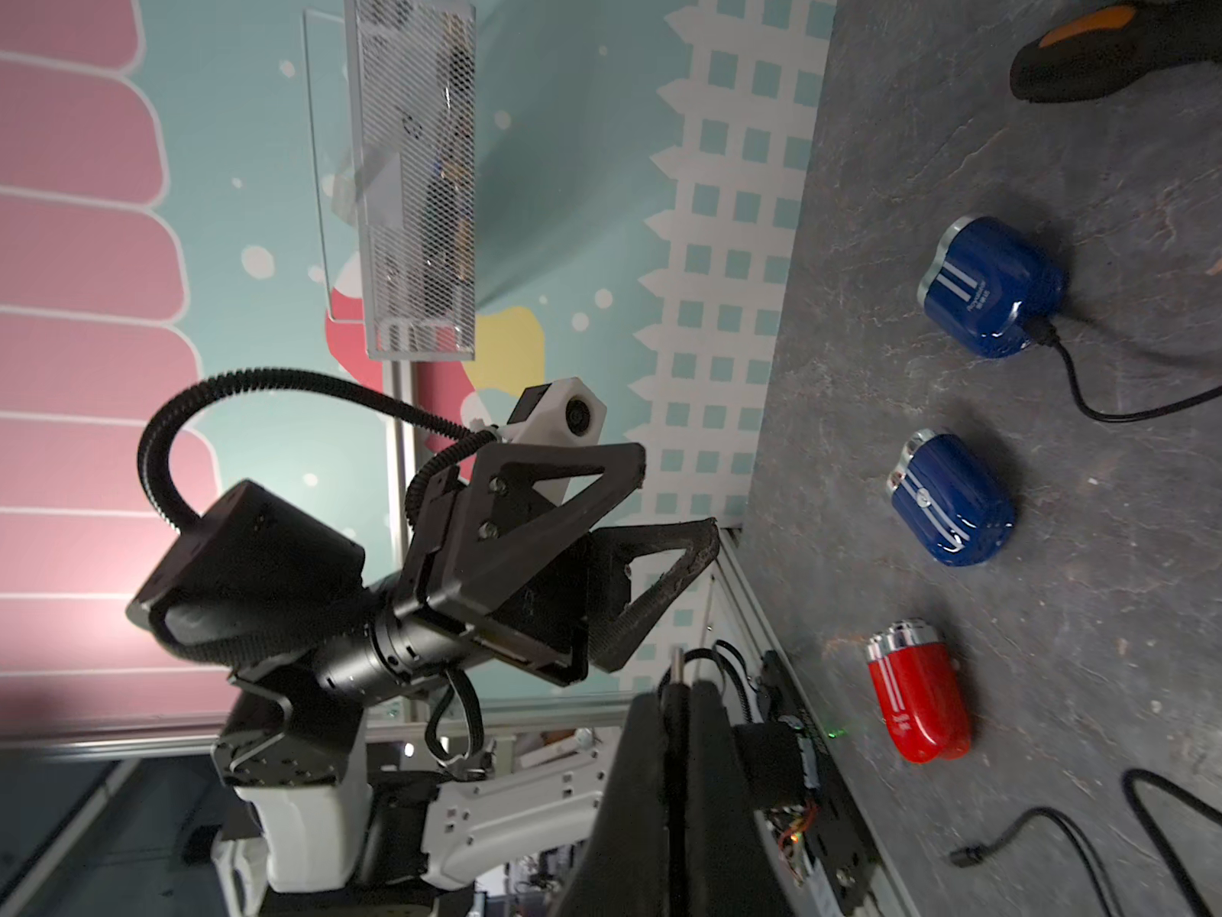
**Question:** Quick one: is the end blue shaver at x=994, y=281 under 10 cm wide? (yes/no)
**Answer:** Yes

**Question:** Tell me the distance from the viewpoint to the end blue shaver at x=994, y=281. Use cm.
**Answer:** I'd say 25.6 cm.

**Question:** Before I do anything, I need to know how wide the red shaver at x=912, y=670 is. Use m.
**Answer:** That'd be about 0.046 m.

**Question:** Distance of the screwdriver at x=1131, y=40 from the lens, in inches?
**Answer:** It's about 7.9 in away.

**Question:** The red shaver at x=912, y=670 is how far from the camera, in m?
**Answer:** It's 0.302 m away.

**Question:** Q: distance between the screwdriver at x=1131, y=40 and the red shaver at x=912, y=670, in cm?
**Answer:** Around 29.3 cm.

